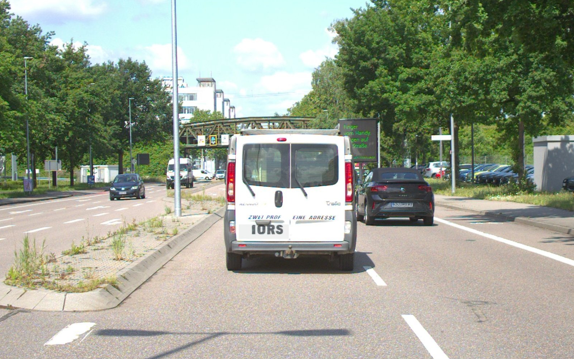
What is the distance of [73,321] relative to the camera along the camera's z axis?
12.0 meters

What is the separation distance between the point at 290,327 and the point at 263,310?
1.34 meters

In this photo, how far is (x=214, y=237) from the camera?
25.5 metres

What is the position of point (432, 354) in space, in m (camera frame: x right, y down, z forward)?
(1.18, 1.41, 10.00)

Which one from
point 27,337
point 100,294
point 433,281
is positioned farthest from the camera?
point 433,281

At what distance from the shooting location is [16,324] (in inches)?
464

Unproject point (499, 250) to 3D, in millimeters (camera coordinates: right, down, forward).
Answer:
(3849, 1276, 22296)

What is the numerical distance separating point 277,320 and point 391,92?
56.9 metres

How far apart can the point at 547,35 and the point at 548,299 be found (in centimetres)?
2163

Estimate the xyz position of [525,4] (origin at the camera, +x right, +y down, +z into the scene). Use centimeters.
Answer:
(591, -429, 3055)

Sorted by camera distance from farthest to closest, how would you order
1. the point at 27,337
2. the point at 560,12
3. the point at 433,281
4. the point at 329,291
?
1. the point at 560,12
2. the point at 433,281
3. the point at 329,291
4. the point at 27,337

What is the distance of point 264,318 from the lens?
12212mm

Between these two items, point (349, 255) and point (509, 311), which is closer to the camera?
point (509, 311)

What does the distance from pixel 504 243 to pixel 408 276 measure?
27.0 feet

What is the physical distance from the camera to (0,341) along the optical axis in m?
10.6

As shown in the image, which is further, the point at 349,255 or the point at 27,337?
the point at 349,255

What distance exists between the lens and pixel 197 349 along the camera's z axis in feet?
33.6

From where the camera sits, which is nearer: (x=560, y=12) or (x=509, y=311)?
(x=509, y=311)

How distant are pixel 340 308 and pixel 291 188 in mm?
3646

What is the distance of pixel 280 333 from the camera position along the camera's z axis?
11.2m

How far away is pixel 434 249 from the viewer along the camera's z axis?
72.9ft

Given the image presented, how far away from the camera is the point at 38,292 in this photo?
43.2 ft

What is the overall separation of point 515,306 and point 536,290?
5.77ft
